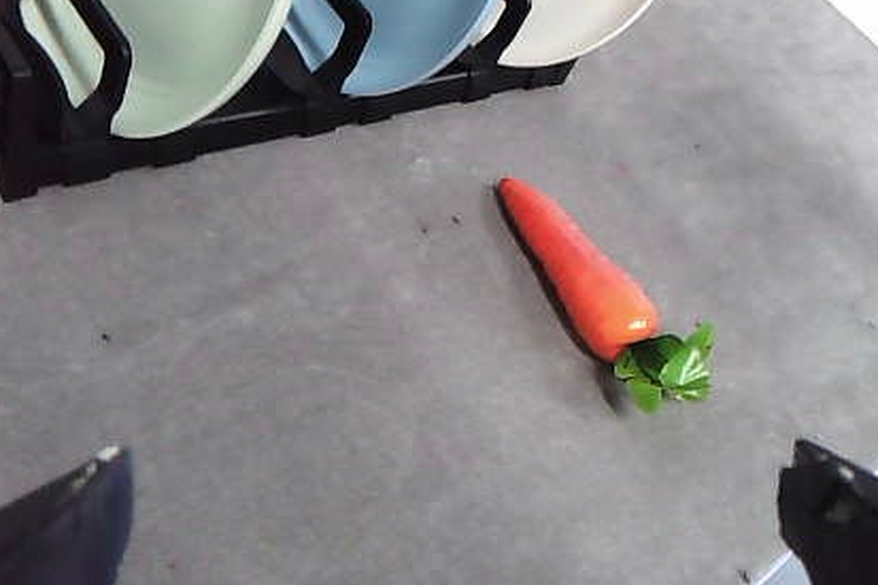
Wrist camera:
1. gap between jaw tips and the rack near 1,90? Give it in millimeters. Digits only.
369
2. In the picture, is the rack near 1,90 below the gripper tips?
no
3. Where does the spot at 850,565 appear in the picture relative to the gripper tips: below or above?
below
